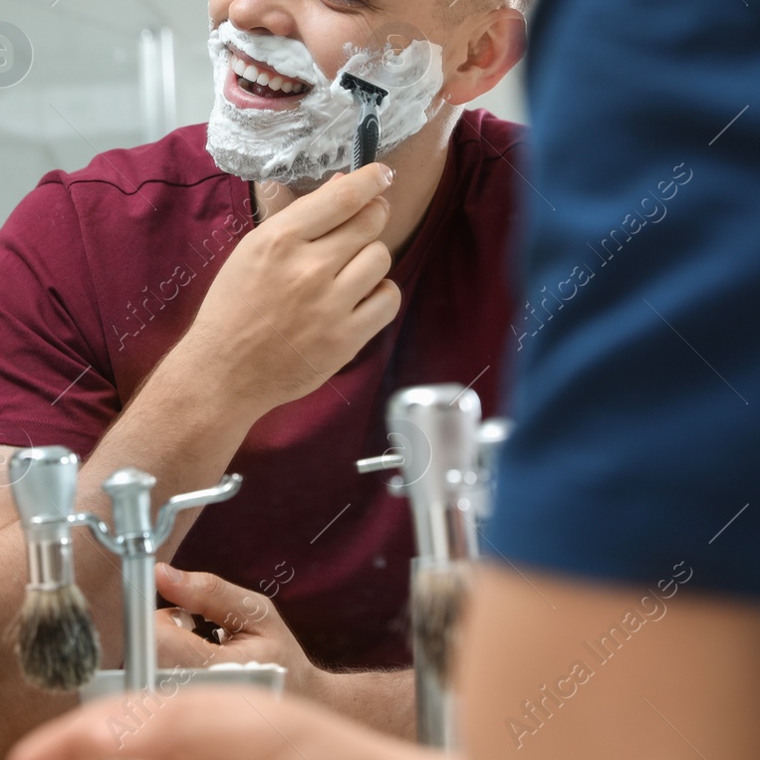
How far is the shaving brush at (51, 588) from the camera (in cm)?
58.6
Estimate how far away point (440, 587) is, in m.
0.57
